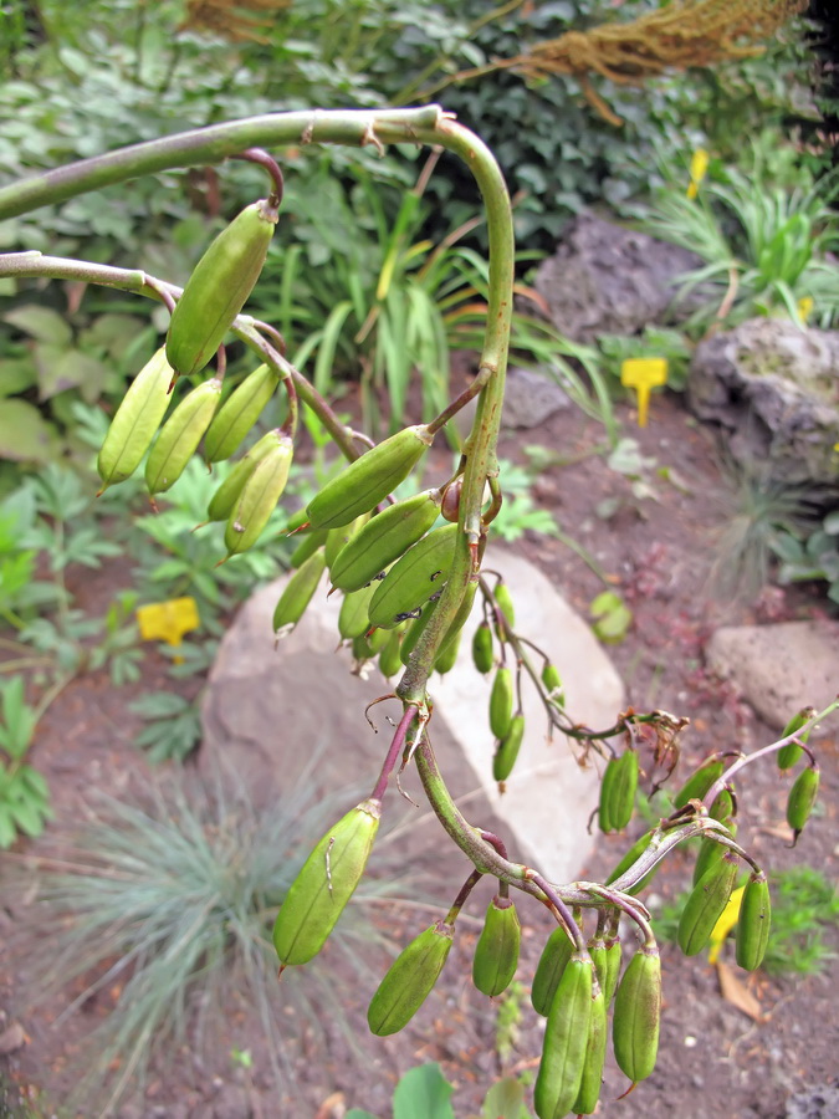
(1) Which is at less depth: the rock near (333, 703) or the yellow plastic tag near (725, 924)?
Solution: The yellow plastic tag
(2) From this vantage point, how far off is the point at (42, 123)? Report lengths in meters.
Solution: Roughly 1.60 metres
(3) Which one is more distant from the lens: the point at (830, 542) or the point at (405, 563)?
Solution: The point at (830, 542)
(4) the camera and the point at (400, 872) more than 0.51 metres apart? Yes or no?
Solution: Yes
